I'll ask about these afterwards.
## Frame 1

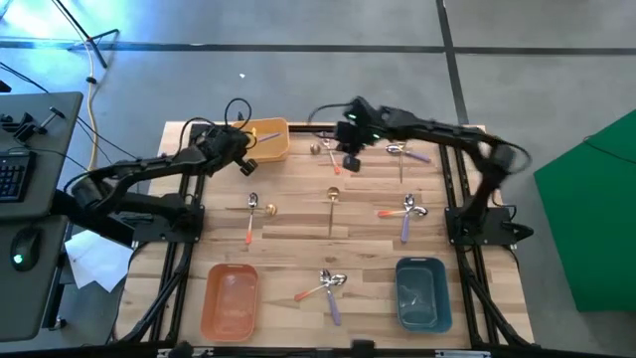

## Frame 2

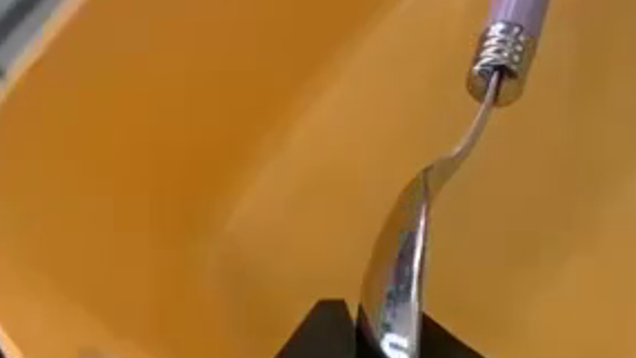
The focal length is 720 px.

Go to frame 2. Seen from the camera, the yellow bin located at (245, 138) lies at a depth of 0.196 m.
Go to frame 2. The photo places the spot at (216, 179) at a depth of 0.194 m.
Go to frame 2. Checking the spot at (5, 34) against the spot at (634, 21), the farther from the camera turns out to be the spot at (5, 34).
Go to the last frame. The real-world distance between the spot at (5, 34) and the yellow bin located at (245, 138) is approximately 1.632 m.
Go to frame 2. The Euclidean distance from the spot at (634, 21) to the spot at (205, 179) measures 0.117 m.
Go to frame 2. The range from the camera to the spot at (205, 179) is 0.191 m.
